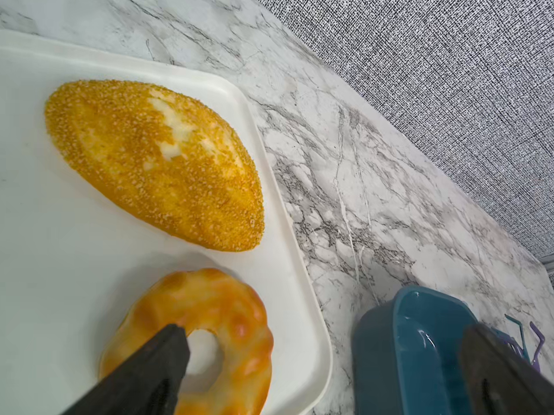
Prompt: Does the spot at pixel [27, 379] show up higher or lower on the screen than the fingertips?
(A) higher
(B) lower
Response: (B)

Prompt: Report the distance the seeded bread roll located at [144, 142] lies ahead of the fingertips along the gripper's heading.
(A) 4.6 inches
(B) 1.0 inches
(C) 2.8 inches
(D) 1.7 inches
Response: (A)

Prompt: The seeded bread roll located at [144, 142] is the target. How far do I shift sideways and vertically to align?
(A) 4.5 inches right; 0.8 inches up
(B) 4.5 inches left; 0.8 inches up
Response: (B)

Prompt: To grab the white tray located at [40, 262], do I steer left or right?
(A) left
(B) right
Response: (A)

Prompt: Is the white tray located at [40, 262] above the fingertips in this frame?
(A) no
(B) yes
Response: (B)

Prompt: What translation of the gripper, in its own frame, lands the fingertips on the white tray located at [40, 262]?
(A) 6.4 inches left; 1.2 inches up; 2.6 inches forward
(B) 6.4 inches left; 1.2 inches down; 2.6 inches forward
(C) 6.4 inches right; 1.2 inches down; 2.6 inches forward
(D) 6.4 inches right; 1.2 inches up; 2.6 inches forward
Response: (B)

